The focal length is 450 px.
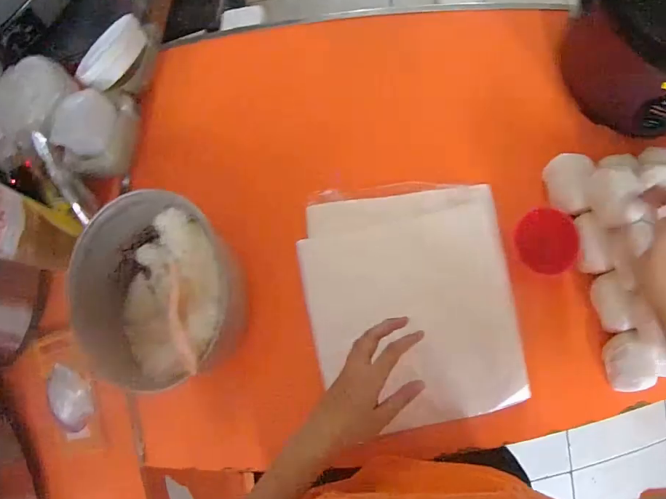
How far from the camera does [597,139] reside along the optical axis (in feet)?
1.948

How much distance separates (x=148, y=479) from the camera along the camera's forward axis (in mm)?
583

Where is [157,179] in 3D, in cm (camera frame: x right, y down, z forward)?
(-28.4, -10.1, 66.7)

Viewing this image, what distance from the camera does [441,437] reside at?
516 millimetres

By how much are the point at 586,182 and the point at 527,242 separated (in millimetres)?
122

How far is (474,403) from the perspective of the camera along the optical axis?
529mm

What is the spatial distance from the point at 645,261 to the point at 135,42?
755 millimetres

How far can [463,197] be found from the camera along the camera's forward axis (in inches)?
22.92

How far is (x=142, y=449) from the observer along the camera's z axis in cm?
57.8

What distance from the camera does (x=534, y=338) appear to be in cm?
52.5

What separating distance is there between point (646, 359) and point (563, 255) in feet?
0.605

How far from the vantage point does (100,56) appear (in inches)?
23.98

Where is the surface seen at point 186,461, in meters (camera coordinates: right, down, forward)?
(-0.223, 0.298, 0.564)

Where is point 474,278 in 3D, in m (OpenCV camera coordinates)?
(0.180, 0.039, 0.555)

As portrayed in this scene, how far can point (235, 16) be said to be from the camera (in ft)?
2.342
